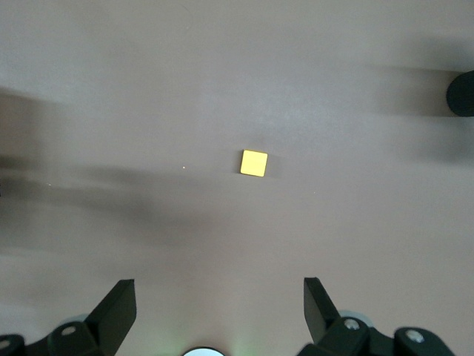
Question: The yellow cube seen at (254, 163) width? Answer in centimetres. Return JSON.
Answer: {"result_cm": 5.0}

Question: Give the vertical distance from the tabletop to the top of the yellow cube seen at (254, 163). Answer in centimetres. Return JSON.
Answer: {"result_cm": 5.0}

